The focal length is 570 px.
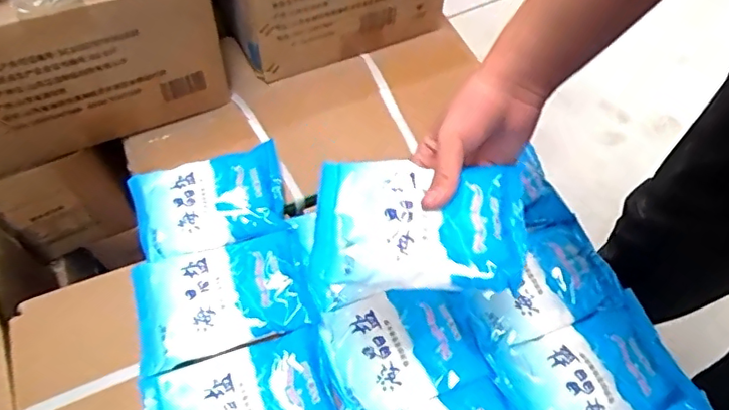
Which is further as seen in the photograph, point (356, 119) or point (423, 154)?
point (356, 119)

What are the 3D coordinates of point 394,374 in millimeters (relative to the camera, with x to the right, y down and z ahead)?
(27, 155, 525)

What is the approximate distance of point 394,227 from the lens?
1.454ft

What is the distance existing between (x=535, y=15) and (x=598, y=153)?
98.5cm

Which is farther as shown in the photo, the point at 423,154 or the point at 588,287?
the point at 588,287

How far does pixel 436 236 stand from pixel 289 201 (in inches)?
10.01

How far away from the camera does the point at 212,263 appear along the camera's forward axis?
22.40 inches

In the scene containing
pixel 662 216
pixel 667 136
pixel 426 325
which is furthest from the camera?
pixel 667 136

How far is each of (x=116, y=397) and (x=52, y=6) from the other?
14.26 inches

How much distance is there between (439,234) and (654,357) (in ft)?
0.93

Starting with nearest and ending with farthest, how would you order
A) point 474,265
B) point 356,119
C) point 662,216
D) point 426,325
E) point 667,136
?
point 474,265
point 426,325
point 662,216
point 356,119
point 667,136

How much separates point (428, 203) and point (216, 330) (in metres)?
0.24

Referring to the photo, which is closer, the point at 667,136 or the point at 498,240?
the point at 498,240

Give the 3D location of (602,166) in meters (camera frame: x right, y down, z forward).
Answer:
(0.551, -0.089, 1.321)

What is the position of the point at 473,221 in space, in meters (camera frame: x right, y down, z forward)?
(0.084, 0.013, 0.443)

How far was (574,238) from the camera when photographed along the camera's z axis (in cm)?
62.5

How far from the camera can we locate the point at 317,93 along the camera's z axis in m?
0.74

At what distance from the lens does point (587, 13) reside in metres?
0.42

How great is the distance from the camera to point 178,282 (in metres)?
0.56

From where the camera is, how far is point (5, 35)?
526mm

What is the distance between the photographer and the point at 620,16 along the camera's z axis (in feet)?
1.37

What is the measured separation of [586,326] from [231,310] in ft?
1.14

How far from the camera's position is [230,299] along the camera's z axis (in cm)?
54.8
